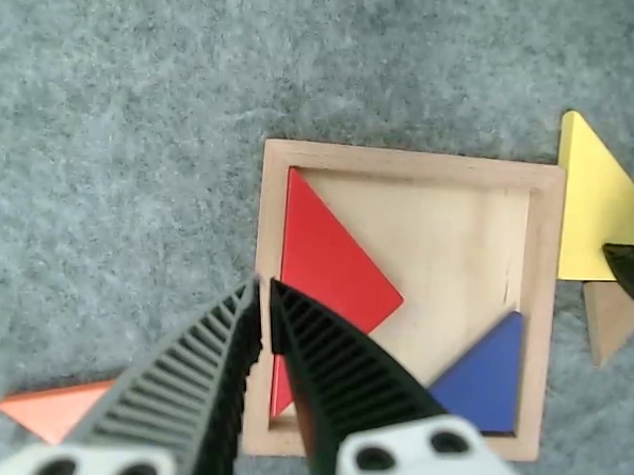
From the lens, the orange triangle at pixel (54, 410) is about 174 mm away.
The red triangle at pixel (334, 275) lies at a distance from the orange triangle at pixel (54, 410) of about 113 mm.
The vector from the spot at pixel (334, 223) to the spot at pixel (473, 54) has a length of 91 mm.
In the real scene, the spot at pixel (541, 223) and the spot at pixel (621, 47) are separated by 85 mm, point to point.
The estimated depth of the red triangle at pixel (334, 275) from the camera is 186 mm.
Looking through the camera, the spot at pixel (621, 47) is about 206 mm away.
